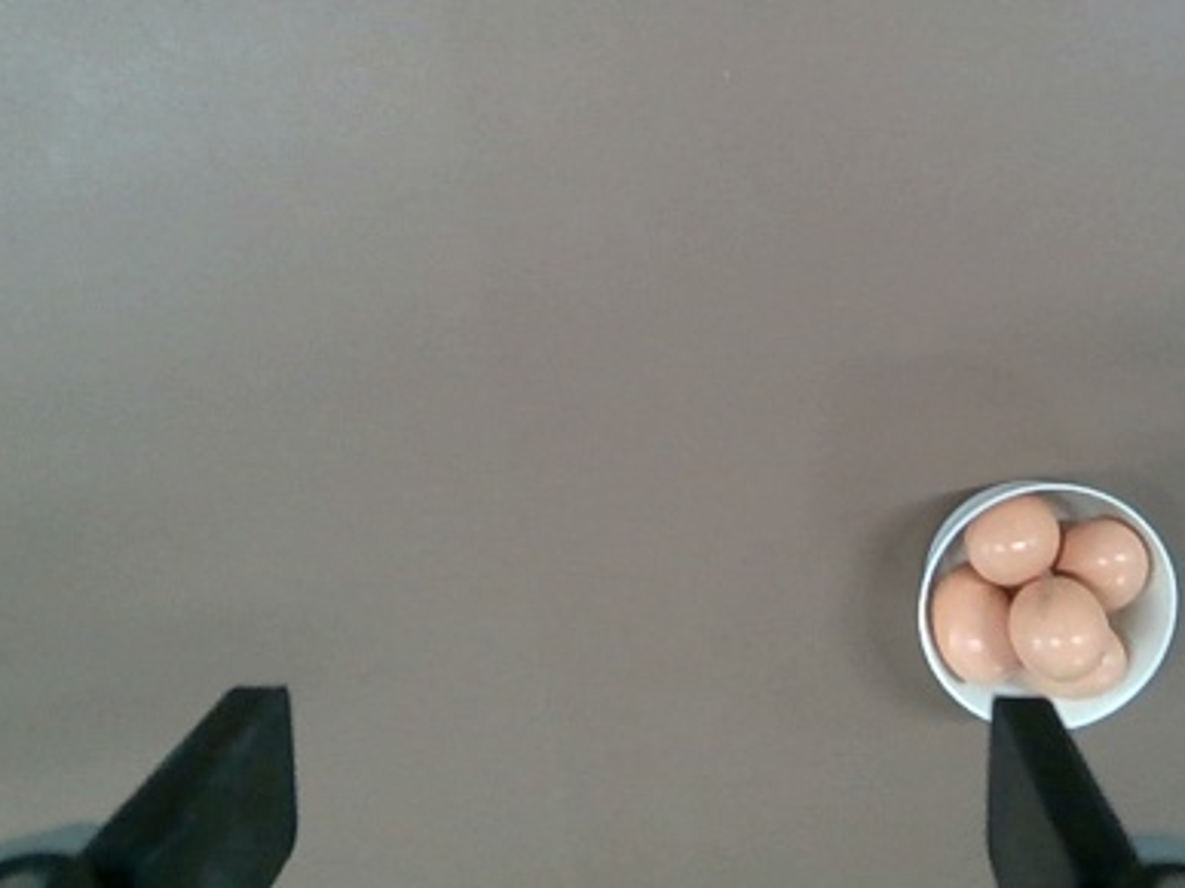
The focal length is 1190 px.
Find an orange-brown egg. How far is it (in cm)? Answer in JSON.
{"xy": [972, 607], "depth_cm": 53.3}
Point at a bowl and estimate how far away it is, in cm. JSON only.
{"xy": [1146, 623], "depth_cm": 53.6}
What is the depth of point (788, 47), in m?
0.543
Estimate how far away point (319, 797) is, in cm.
58.6
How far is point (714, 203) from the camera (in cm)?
55.2
